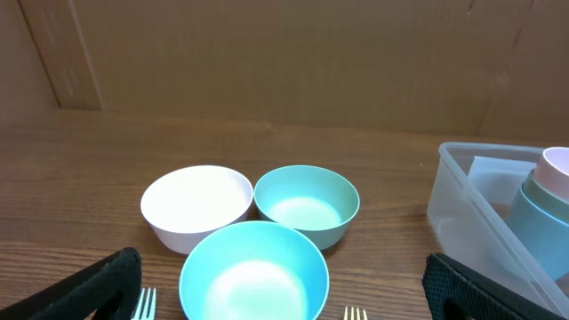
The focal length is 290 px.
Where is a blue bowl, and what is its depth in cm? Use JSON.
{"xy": [253, 278], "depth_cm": 27.7}
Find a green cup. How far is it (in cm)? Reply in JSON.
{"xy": [307, 198], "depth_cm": 38.6}
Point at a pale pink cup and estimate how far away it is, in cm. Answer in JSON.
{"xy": [552, 169], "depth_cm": 24.1}
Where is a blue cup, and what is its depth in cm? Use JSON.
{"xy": [540, 230], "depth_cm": 25.8}
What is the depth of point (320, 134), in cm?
58.1
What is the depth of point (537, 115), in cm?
57.7
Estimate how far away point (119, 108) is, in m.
0.633
